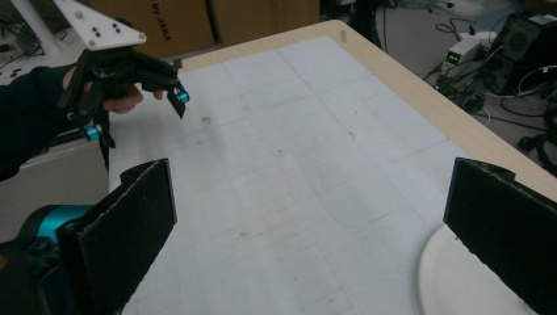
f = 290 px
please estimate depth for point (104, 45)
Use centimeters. 31.1 centimeters
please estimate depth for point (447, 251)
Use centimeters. 31.7 centimeters
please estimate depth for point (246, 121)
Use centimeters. 49.9 centimeters
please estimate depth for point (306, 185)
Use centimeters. 40.2 centimeters
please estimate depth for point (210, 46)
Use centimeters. 198.0 centimeters
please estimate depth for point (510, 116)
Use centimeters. 139.0 centimeters
